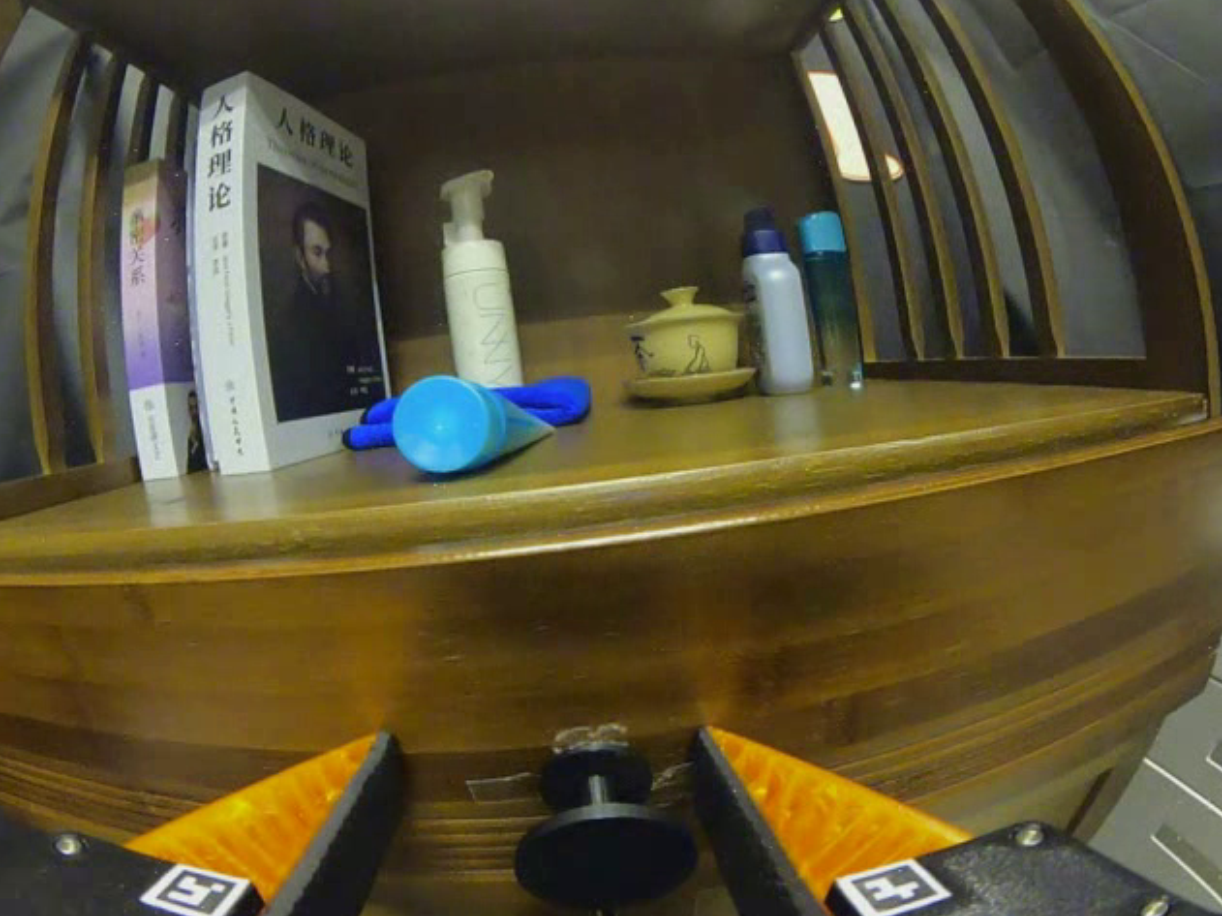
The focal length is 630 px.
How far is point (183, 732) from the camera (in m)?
0.150
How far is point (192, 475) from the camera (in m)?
0.328
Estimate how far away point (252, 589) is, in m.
0.144
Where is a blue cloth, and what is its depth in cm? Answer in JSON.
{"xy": [556, 397], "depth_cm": 35.9}
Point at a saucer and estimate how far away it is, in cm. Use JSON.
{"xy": [703, 384], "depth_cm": 38.2}
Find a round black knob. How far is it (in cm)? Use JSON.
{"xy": [609, 853], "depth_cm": 11.1}
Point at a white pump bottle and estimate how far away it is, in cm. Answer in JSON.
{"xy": [471, 258], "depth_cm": 38.9}
